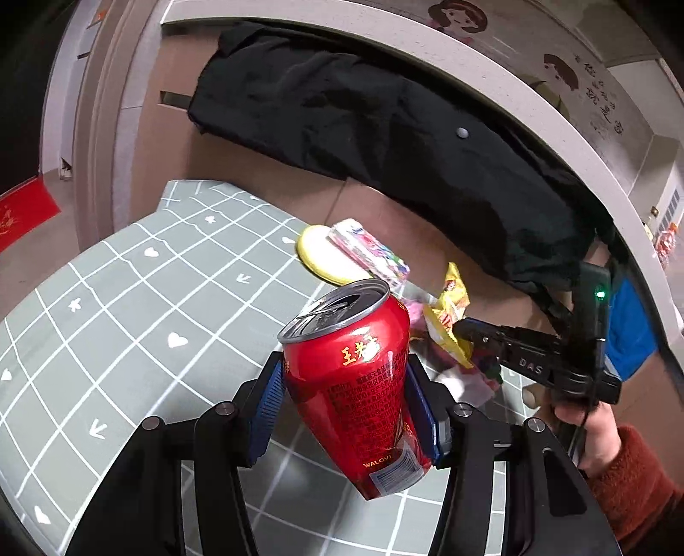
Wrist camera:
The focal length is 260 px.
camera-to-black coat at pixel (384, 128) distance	275 millimetres
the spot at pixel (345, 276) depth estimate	304 millimetres
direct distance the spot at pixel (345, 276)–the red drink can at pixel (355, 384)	224 millimetres
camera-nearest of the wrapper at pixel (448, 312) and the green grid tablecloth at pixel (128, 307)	The green grid tablecloth
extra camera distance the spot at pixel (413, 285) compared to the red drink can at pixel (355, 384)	298 millimetres
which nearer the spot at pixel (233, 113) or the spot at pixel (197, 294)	The spot at pixel (197, 294)
